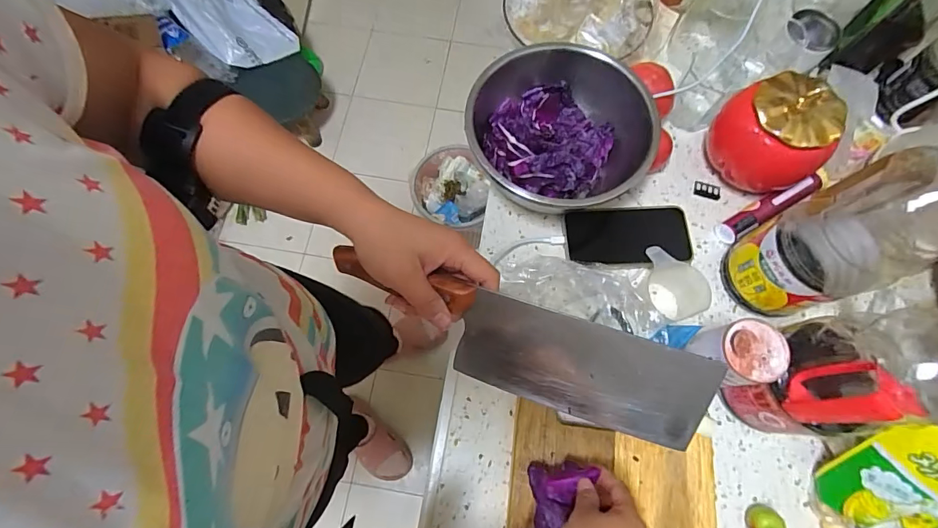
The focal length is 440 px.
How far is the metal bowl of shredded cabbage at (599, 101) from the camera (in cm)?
53.2
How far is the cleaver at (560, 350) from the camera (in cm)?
34.8
